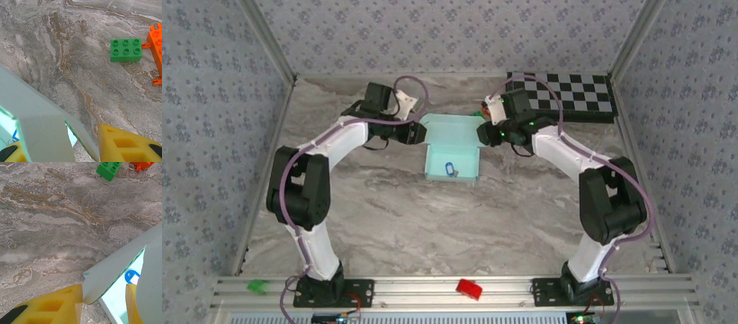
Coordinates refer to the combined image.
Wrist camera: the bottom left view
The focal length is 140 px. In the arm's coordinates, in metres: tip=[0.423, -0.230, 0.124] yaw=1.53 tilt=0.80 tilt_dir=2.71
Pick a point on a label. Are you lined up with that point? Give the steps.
Label: at (130, 276)
Where the gripper would land if lowered straight down: (76, 286)
Error right in the picture ≈ 0.086 m
Error up in the picture ≈ 0.013 m
Picture right, in the arm's axes = (cos(yaw), sin(yaw)) = (cos(1.53), sin(1.53)) = (0.041, 0.999)
Picture up, in the arm's axes = (-sin(yaw), cos(yaw)) = (-0.999, 0.041)
Move = error right × picture right + error up × picture up = 0.086 × (0.041, 0.999) + 0.013 × (-0.999, 0.041) = (-0.009, 0.086) m
New position = tip + move = (0.423, -0.230) + (-0.009, 0.086) = (0.414, -0.144) m
Length of the move = √((-0.009)² + 0.086²) = 0.086 m
Lined up (within 0.02 m)? 0.086 ≥ 0.02, so no
